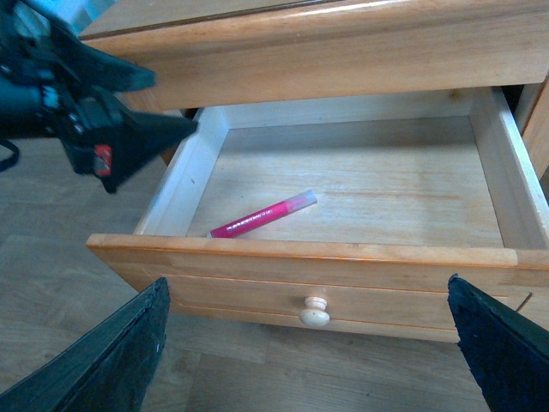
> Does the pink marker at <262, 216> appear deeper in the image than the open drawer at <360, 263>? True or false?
true
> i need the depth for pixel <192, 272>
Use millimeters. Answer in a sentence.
The camera sees pixel <192, 272> at a depth of 285 millimeters.
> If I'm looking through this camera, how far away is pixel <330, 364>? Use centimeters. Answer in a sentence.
The camera sees pixel <330, 364> at a depth of 57.1 centimeters.
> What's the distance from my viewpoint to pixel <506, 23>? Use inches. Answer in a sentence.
From the lens, pixel <506, 23> is about 10.1 inches away.
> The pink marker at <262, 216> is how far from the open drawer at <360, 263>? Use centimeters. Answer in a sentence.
As the crow flies, the open drawer at <360, 263> to the pink marker at <262, 216> is 18.2 centimeters.
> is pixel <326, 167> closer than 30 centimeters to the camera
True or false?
false
